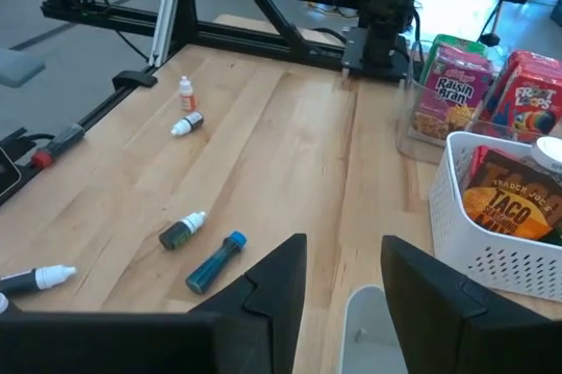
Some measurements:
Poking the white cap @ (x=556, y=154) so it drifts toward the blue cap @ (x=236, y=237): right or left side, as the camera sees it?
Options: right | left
right

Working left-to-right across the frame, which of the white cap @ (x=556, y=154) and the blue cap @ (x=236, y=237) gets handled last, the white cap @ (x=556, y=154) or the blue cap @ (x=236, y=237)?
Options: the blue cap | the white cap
the white cap

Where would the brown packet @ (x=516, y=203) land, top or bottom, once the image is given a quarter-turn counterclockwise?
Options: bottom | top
top

